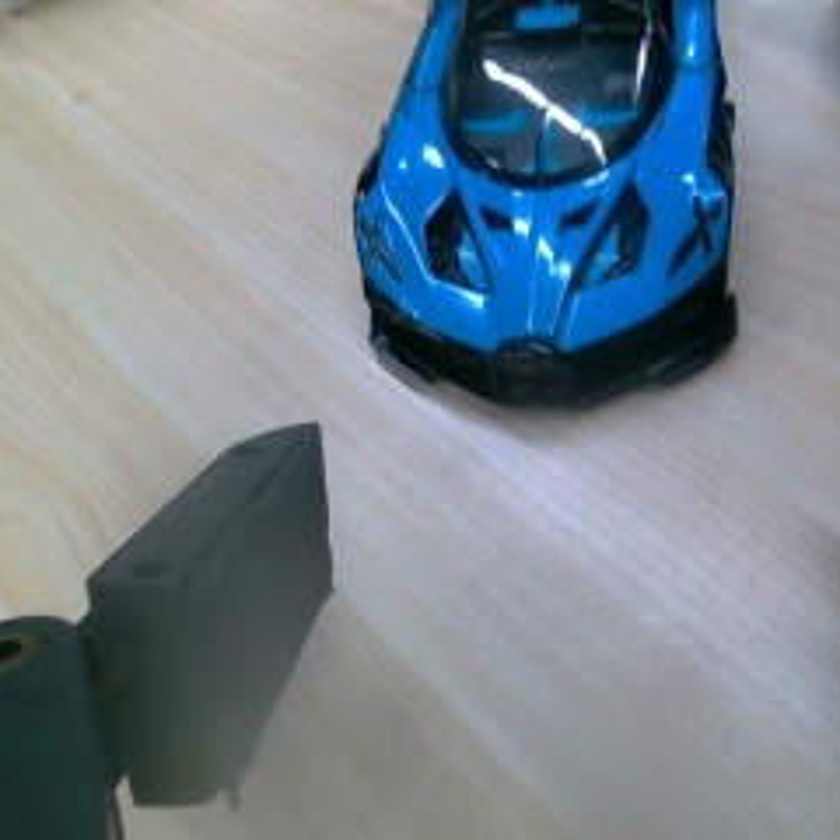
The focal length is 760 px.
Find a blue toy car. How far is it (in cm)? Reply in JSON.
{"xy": [547, 190], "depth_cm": 13.0}
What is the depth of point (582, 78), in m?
0.14
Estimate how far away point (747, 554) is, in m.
0.12
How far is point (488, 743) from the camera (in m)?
0.11
